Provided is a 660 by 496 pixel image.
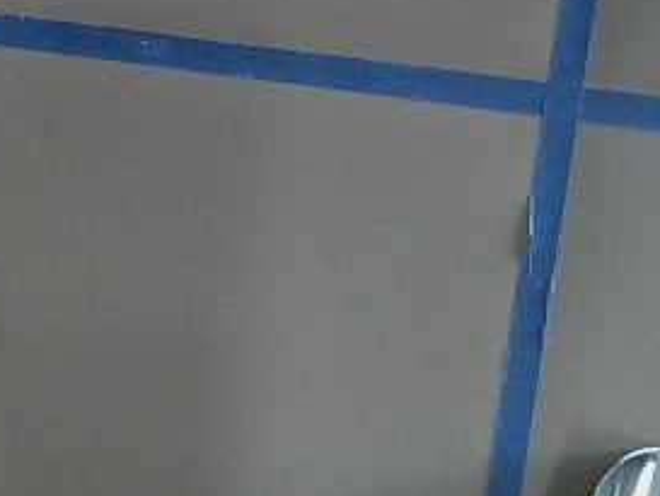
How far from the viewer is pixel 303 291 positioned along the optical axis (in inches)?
13.26

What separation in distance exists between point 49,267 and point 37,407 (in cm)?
4.3

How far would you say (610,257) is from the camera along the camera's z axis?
34.0cm

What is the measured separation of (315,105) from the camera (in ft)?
1.093

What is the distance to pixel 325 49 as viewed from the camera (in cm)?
33.2

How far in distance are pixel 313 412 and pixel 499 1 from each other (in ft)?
0.436

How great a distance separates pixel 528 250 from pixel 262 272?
0.078 m

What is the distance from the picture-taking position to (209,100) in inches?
13.05

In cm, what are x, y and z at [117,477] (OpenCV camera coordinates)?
(-6.4, 7.0, 33.8)

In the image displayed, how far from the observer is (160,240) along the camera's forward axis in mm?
334

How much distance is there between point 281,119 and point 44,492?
0.134 meters

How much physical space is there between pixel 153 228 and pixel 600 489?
149 mm

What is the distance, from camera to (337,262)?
337 mm

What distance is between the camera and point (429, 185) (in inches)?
13.25

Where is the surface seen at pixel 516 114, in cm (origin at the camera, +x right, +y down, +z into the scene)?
(5.4, -3.9, 33.6)

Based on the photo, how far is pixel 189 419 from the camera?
0.338 meters

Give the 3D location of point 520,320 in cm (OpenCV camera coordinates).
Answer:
(5.5, 2.1, 34.1)

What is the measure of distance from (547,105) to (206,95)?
99mm
